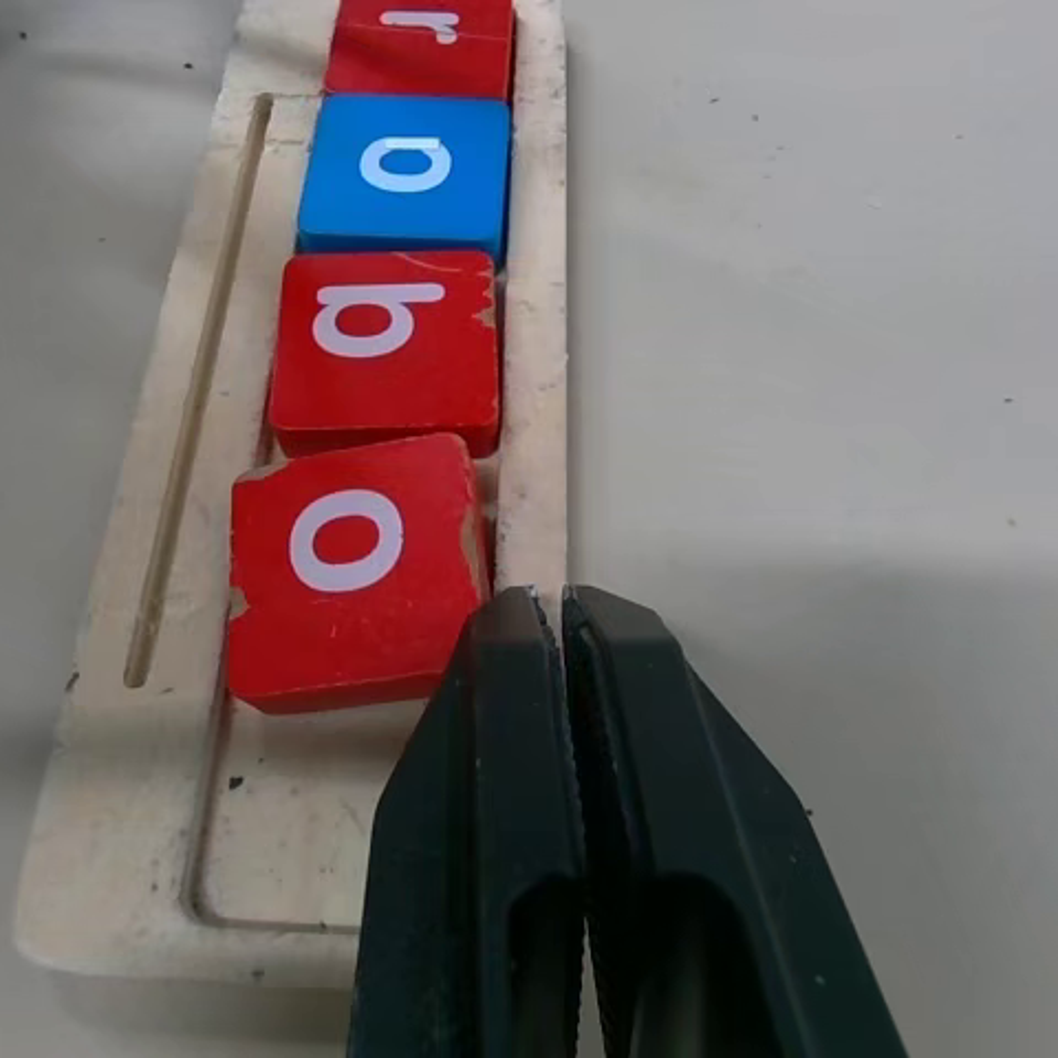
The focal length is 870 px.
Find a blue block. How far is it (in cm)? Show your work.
Location: (404, 175)
Edge pixels: (309, 171), (505, 180)
Size in pixels = √((505 − 309)² + (180 − 171)²) = 196 px
True size ≈ 3.1 cm
Distance = focal length × true size / size in pixels = 870 × 3.1 / 196 = 13.8 cm
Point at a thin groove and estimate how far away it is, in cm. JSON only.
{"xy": [179, 474], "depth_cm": 11.9}
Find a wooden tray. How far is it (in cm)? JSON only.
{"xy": [170, 869], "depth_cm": 9.7}
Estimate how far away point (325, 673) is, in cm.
9.3
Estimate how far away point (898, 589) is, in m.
0.117
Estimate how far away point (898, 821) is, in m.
0.102
